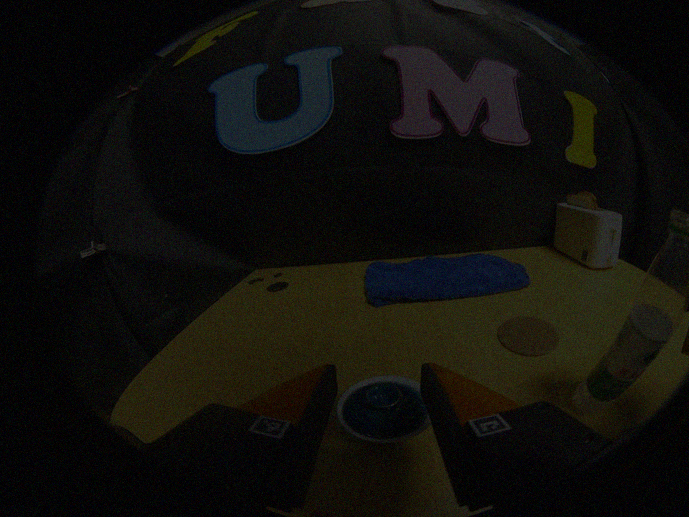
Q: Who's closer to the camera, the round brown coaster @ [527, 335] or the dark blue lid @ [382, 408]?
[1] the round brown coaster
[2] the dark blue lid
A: [2] the dark blue lid
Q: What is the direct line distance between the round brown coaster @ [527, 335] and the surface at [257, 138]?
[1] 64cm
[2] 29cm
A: [1] 64cm
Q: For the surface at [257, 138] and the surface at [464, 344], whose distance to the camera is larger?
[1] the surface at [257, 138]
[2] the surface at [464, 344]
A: [1] the surface at [257, 138]
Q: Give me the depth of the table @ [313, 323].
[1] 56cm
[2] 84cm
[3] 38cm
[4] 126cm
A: [3] 38cm
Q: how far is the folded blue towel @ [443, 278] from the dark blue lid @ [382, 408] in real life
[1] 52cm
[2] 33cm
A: [2] 33cm
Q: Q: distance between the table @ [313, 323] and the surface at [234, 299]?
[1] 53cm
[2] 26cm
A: [2] 26cm
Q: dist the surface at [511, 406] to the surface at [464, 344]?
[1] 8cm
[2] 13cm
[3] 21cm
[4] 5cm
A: [3] 21cm
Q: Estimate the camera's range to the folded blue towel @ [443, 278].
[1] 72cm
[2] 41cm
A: [2] 41cm
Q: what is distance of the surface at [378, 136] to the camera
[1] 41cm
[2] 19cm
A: [1] 41cm
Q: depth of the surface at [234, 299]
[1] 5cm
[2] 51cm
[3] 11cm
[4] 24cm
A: [2] 51cm
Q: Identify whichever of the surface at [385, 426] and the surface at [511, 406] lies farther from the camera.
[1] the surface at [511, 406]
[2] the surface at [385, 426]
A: [2] the surface at [385, 426]
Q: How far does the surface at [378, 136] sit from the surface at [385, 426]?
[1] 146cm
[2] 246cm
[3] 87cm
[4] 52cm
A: [4] 52cm
